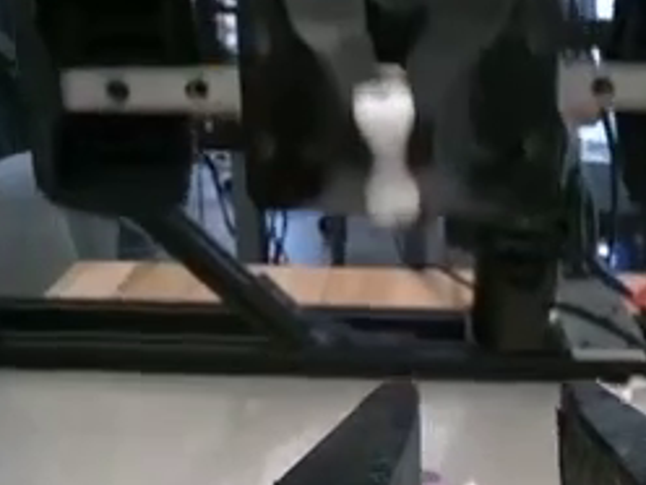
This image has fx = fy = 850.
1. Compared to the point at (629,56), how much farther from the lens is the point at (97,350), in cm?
My estimate is 35.6 cm.
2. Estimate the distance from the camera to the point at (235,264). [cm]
The point at (235,264) sits about 53.6 cm away.
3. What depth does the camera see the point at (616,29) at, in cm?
The depth is 20.8 cm.
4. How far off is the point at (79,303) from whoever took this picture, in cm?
It's roughly 62.2 cm from the lens.
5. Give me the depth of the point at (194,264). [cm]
The camera is 53.1 cm from the point at (194,264).
